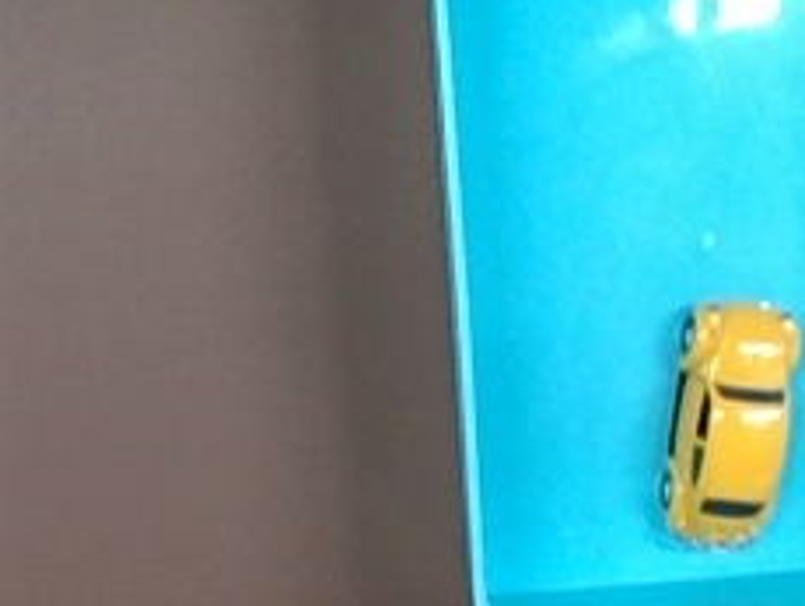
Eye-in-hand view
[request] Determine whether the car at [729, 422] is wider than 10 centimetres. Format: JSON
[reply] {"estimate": false}
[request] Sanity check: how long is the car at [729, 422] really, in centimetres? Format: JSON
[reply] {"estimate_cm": 10.8}
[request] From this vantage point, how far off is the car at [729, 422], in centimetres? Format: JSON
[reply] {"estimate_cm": 56.8}
